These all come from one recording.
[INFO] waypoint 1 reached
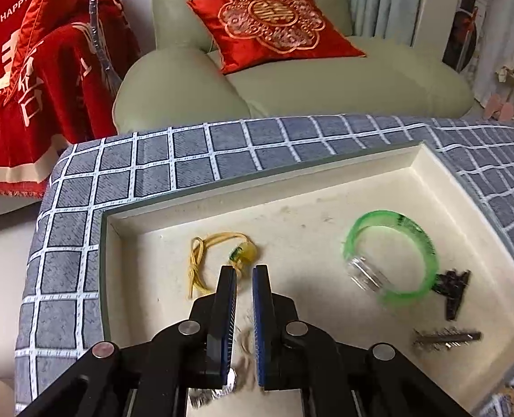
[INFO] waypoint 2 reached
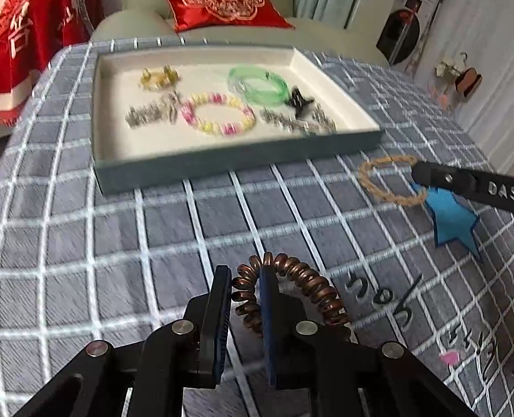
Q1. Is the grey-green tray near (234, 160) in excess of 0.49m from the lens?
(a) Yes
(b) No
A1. b

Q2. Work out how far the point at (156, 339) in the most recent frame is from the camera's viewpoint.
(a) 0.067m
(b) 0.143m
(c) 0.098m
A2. a

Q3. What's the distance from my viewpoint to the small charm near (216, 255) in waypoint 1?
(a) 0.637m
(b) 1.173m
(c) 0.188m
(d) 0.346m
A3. c

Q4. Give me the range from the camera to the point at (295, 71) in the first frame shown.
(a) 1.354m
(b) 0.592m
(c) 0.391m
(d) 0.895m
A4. b

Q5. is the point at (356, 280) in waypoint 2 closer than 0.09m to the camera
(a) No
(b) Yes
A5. a

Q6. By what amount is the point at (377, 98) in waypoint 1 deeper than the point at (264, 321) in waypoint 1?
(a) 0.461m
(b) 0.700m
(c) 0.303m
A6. a

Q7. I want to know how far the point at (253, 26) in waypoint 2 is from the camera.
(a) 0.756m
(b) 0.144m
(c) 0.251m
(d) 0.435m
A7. a

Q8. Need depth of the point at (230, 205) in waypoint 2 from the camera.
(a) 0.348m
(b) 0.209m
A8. b

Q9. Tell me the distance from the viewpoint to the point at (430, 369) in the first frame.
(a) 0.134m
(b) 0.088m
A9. a

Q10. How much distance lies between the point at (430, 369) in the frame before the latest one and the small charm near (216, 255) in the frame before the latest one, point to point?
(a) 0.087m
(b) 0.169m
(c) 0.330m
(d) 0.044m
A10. b

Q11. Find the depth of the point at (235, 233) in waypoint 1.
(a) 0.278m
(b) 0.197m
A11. b

